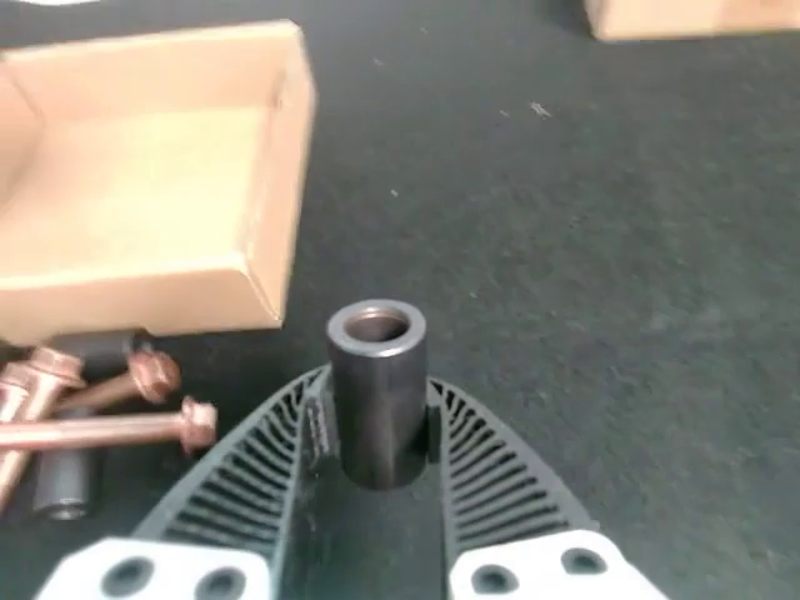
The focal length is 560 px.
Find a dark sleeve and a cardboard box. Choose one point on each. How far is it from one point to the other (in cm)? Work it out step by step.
Dark sleeve: at (375, 401), depth ≈ 11.8 cm
Cardboard box: at (269, 188), depth ≈ 22.6 cm
Difference across the image ≈ 8.3 cm
Depth difference = 22.6 − 11.8 = 10.8 cm
Straight-line distance = √(difference across the image² + depth difference²) = √(8.3² + 10.8²) = 13.6 cm
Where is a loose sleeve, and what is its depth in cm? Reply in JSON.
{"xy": [61, 483], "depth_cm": 18.3}
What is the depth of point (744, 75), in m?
0.293
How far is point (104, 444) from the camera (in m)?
0.189
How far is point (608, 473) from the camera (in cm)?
18.5
